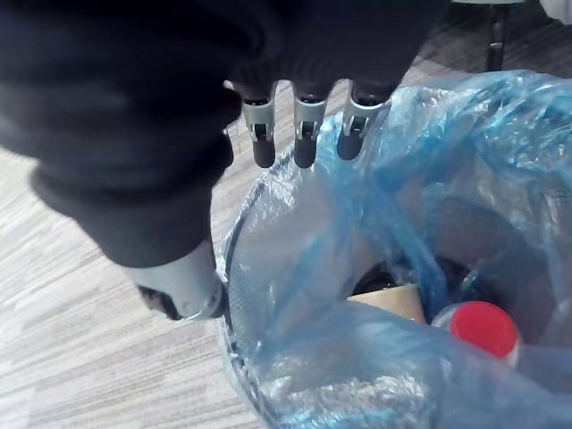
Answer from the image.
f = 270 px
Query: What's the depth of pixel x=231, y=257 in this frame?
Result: 217 millimetres
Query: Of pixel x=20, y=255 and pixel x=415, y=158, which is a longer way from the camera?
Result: Pixel x=20, y=255
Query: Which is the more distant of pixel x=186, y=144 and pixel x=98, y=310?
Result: Pixel x=98, y=310
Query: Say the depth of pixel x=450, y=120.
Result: 172 millimetres
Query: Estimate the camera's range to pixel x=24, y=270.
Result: 943 millimetres
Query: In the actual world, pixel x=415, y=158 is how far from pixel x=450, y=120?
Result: 37 millimetres
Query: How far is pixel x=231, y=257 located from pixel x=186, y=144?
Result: 172 millimetres
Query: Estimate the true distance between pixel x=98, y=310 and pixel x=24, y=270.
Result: 549 millimetres
